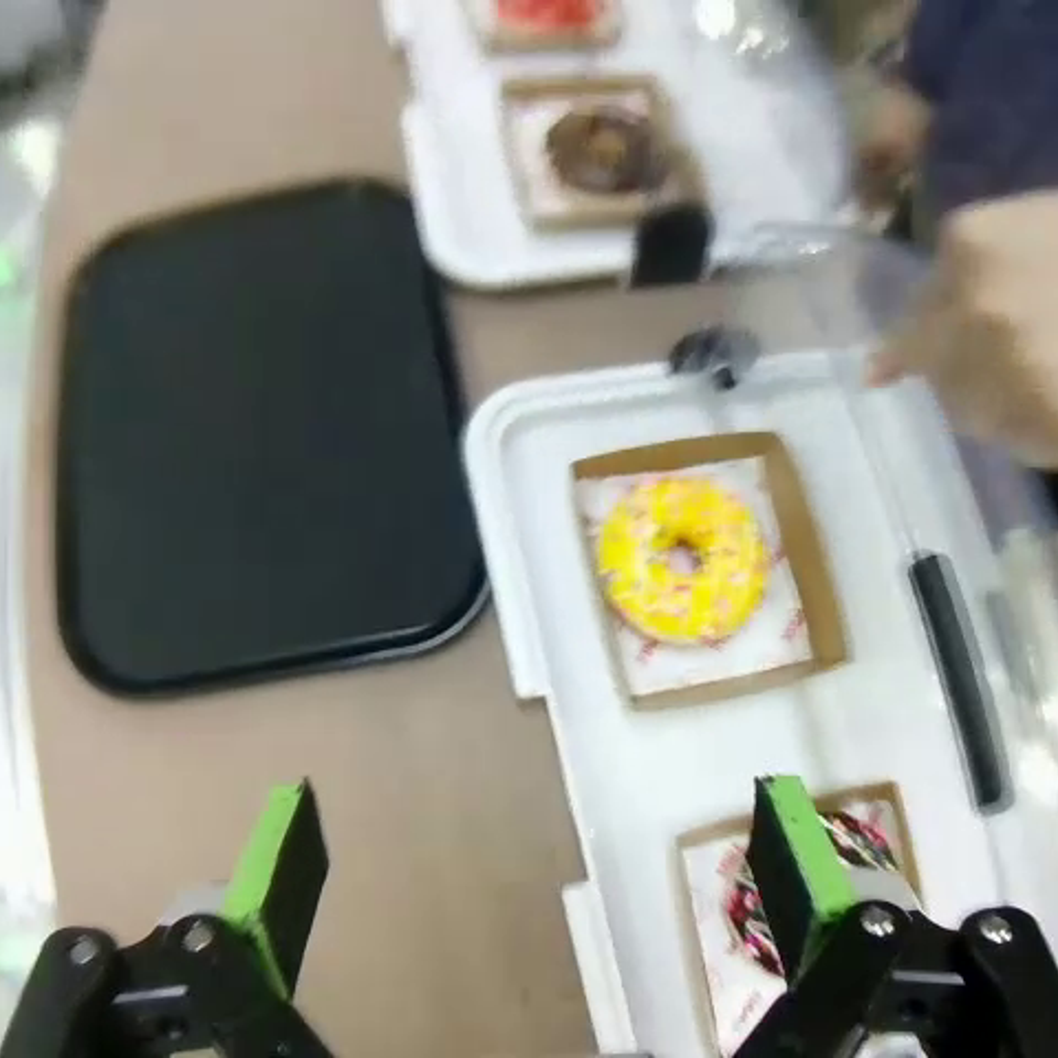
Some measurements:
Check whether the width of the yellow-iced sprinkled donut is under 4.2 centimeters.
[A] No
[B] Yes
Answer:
A
